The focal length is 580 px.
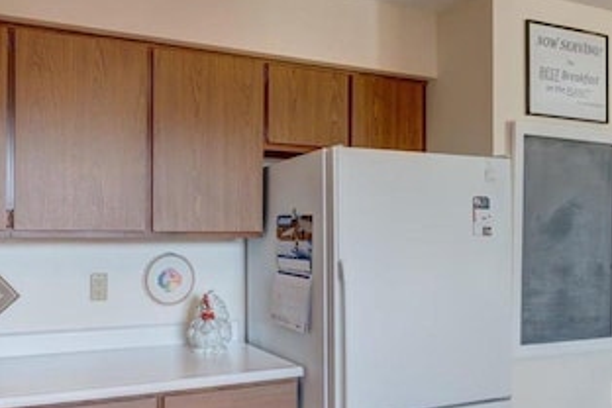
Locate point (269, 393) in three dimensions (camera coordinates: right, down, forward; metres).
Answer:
(-0.14, 0.71, 2.13)

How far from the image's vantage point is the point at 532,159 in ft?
8.82

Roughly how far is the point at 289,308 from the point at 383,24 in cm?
142

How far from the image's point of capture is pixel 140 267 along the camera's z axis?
2.54 meters

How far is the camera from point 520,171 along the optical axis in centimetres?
264

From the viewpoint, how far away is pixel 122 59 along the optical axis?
2.25 metres

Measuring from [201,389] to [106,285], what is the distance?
75 centimetres

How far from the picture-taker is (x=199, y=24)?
93.5 inches

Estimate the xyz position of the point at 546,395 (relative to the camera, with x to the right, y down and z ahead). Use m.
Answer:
(1.07, 0.87, 2.66)

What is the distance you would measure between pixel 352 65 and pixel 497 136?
0.70 meters

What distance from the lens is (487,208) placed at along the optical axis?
2330 mm

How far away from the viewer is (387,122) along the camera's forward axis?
113 inches

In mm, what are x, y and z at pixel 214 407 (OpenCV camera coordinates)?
(-331, 734, 2014)

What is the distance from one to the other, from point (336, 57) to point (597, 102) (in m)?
1.25

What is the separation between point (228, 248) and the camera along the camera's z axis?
2.75 meters

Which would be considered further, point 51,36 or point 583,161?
point 583,161

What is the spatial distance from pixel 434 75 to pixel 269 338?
1.49 meters

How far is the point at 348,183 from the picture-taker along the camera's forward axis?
2.05 m

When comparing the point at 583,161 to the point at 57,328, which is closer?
the point at 57,328

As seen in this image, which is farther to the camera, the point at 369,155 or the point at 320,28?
the point at 320,28

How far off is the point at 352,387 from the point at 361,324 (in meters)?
0.22
